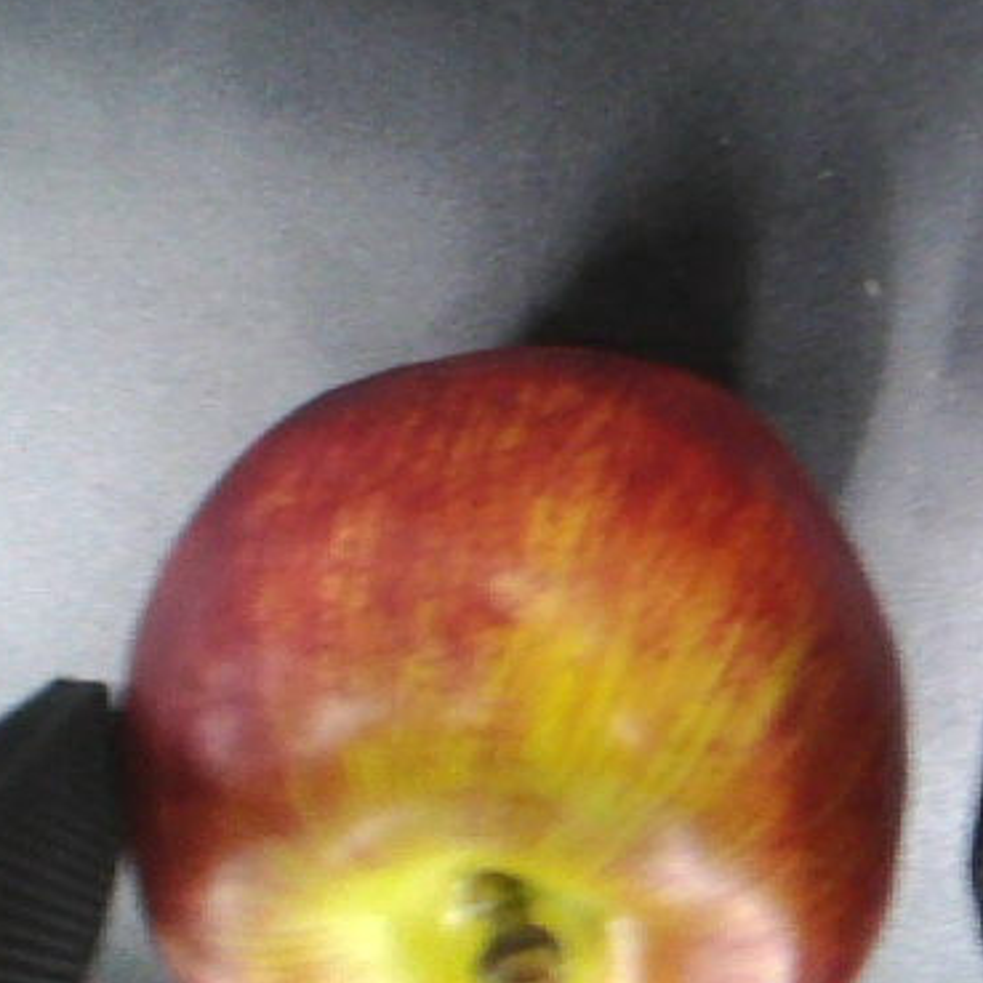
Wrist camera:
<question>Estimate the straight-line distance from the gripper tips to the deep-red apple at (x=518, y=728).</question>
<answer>0.024 meters</answer>
